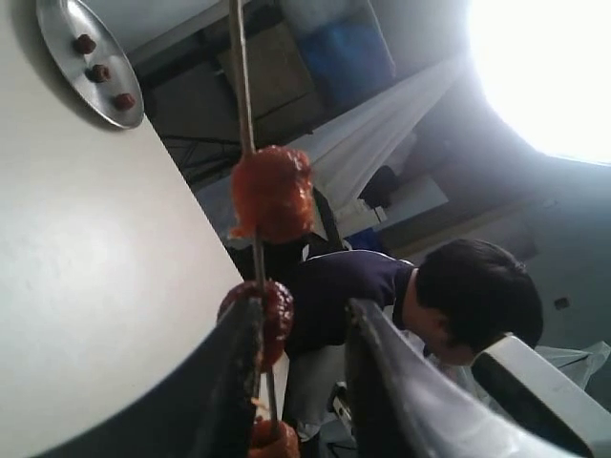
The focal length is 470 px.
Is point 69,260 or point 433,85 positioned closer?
point 69,260

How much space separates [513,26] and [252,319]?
62.02 inches

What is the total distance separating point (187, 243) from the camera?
2.288 feet

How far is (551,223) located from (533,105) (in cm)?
230.8

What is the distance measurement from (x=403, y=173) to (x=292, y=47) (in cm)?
122.6

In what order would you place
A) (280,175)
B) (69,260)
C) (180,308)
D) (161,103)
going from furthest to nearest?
(161,103)
(180,308)
(69,260)
(280,175)

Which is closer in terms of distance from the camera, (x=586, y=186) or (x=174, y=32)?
(x=174, y=32)

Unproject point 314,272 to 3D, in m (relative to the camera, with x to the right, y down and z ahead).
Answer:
(0.021, 0.132, 0.952)

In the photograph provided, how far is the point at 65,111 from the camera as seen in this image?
554 millimetres

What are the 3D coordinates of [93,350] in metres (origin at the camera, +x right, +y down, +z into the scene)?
(-0.195, 0.132, 0.437)

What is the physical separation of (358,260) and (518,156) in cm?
289.5

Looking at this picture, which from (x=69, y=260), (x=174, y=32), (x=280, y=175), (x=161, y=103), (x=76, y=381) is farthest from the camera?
(x=161, y=103)

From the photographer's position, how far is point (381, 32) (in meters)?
3.255

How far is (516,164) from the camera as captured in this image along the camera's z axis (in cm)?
344.3

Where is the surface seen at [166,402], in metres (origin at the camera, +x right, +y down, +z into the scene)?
(-0.021, 0.029, 0.072)

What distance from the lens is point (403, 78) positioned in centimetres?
213.2

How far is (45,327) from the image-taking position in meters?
0.399

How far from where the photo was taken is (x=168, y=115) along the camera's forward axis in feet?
10.233

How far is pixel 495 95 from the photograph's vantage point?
1.713m

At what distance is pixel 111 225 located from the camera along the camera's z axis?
54.2 cm

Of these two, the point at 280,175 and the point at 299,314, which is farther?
the point at 299,314

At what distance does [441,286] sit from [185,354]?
43.3 cm

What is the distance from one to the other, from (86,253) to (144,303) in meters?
0.093
